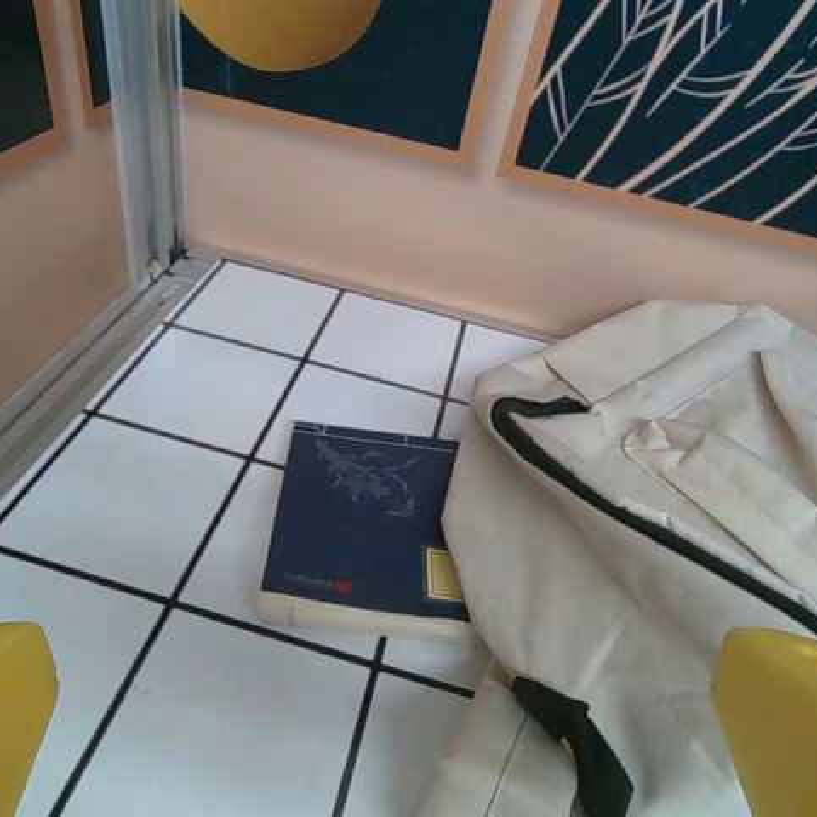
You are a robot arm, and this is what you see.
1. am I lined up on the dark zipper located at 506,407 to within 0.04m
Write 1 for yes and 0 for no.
0
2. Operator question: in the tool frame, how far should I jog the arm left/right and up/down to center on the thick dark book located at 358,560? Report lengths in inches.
0.4in left, 5.4in down
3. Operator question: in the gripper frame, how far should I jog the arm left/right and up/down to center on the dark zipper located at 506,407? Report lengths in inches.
2.3in right, 2.7in down
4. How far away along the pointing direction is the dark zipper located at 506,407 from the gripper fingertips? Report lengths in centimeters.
21.8cm
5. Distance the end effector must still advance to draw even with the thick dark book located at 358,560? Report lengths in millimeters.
192mm
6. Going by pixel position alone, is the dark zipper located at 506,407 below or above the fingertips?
above
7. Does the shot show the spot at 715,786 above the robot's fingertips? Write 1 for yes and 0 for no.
0
